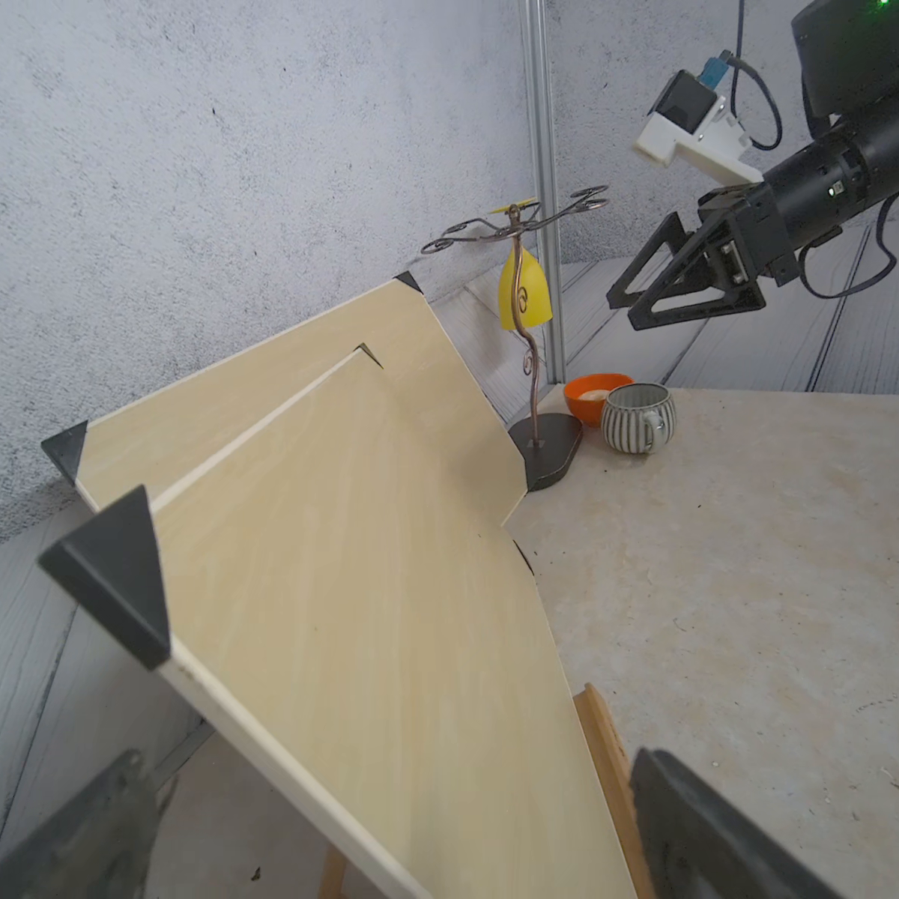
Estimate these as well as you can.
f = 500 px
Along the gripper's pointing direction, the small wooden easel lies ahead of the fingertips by 0.153 metres.
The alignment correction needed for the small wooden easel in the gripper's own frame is 0.155 metres right and 0.221 metres down.
